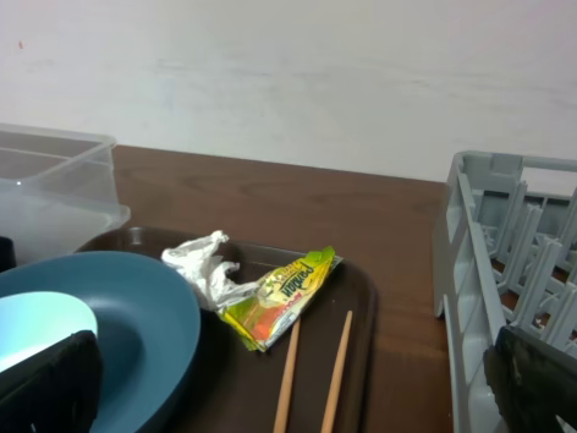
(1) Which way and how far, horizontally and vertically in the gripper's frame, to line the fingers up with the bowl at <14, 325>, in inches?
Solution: left 8.0, down 4.7
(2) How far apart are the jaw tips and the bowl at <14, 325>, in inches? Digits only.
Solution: 11.1
